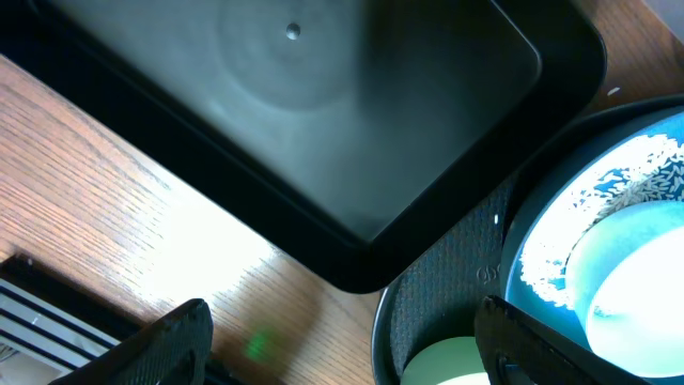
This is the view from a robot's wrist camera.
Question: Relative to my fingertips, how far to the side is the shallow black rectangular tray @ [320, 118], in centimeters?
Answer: Just about 1.5 centimeters left.

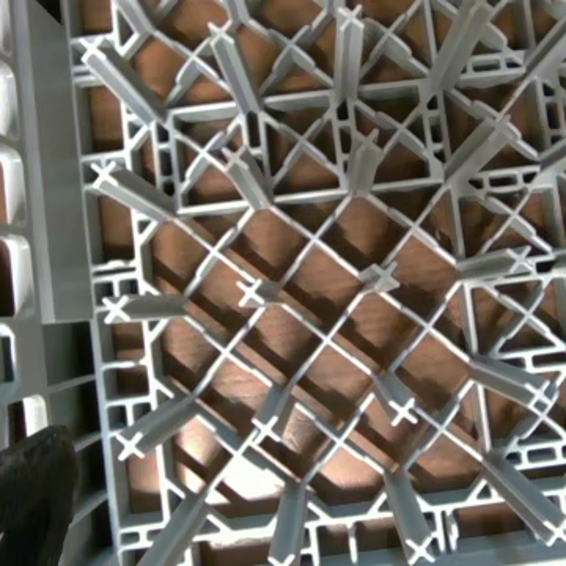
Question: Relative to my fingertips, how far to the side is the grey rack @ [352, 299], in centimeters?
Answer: Just about 1.0 centimeters right.

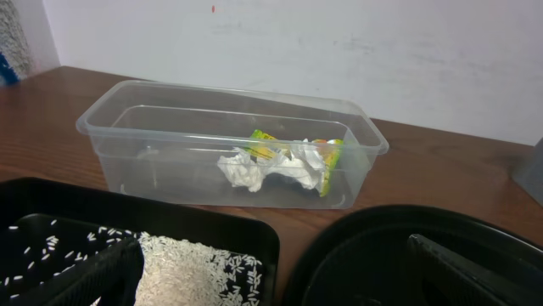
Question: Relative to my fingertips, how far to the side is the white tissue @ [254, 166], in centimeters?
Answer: Just about 2.0 centimeters left.

